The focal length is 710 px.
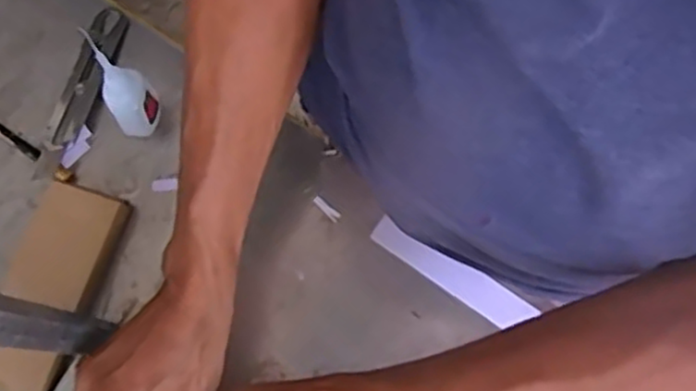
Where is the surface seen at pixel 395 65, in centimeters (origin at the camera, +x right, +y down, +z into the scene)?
(2.2, -6.2, 33.2)

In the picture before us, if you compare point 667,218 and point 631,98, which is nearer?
point 631,98

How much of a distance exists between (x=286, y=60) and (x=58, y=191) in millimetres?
235

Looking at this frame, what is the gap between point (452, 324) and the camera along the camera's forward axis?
1.735 feet

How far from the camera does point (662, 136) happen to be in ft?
0.943

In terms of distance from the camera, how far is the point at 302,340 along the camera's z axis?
526mm

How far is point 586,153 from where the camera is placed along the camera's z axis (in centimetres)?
29.9

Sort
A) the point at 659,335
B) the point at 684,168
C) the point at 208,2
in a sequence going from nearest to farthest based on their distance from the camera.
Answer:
1. the point at 684,168
2. the point at 659,335
3. the point at 208,2

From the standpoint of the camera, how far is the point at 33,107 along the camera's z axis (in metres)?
0.562

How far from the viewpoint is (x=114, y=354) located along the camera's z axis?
0.416 meters

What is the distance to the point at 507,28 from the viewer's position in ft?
0.903

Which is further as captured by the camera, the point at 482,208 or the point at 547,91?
the point at 482,208

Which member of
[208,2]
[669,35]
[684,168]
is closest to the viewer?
[669,35]

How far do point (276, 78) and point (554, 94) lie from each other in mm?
168

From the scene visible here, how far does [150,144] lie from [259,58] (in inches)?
8.04

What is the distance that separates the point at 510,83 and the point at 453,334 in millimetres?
265

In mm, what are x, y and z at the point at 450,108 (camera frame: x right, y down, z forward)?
(46, -39, 321)

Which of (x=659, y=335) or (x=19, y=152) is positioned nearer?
(x=659, y=335)

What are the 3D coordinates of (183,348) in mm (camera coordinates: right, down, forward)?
(-96, 89, 413)

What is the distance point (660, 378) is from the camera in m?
0.327

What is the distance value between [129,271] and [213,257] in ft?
0.498

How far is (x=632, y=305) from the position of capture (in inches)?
13.84

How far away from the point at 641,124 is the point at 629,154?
13 mm
